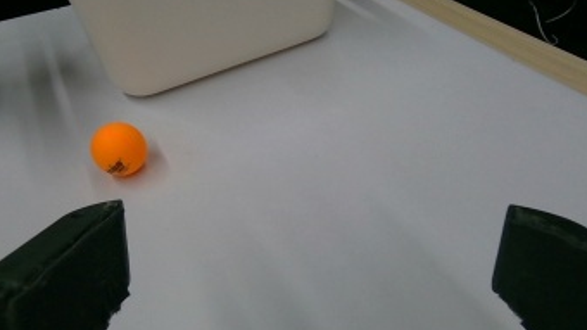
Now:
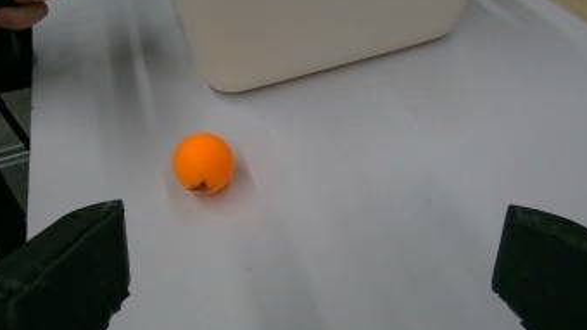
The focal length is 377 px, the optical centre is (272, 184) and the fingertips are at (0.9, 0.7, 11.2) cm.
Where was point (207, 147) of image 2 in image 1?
[120, 132]
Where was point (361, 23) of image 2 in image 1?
[247, 26]
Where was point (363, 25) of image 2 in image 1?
[249, 27]
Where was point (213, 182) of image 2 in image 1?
[128, 161]
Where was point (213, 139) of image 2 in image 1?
[126, 126]
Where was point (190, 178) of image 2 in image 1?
[107, 160]
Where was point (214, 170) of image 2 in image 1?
[129, 151]
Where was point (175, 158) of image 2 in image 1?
[92, 145]
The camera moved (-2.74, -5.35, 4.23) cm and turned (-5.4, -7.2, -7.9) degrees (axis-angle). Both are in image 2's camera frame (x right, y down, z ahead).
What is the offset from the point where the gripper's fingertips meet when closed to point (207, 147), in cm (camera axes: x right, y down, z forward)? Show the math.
In image 1: (120, 132)
Lens distortion: small
Without the rotation = (120, 132) rotated by (5.4, 7.2, 7.9) degrees = (181, 81)
Shift in y = 81 - 147 = -66 px
Pixels from centre = 81 - 184 = -103 px
Depth = (focal length × move down - pixels from centre × move ahead) / shift = (377 × (-5.35) - (-103) × 4.23) / (-66) = (-2016.95 - (-435.69)) / (-66) = -1581.26 / (-66) = 24.0 cm
Right of the camera = (x - centre x) × depth / focal length = (207 - 272) × 24.0 / 377 = -4.1 cm
Down from the camera = (y - centre y) × depth / focal length = (147 - 184) × 24.0 / 377 = -2.4 cm
Offset = (right, down, depth) - fingertips = (-4.1, -2.4, 24.0) - (0.9, 0.7, 11.2) = (-5.0, -3.1, 12.8) cm
Would the fingertips close on that exact spot? no
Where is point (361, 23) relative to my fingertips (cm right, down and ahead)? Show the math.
In image 1: (247, 26)
Lens distortion: small
Without the rotation = (247, 26) rotated by (5.4, 7.2, 7.9) degrees = (320, -17)
Shift in x = 320 - 361 = -41 px
Pixels from centre = 320 - 272 = 48 px
Depth = (focal length × move right - pixels from centre × move ahead) / shift = (377 × (-2.74) - 48 × 4.23) / (-41) = (-1032.98 - 203.04) / (-41) = -1236.02 / (-41) = 30.1 cm
Right of the camera = (x - centre x) × depth / focal length = (361 - 272) × 30.1 / 377 = 7.1 cm
Down from the camera = (y - centre y) × depth / focal length = (23 - 184) × 30.1 / 377 = -12.9 cm
Offset = (right, down, depth) - fingertips = (7.1, -12.9, 30.1) - (0.9, 0.7, 11.2) = (6.2, -13.6, 18.9) cm
Would the fingertips close on that exact spot? no
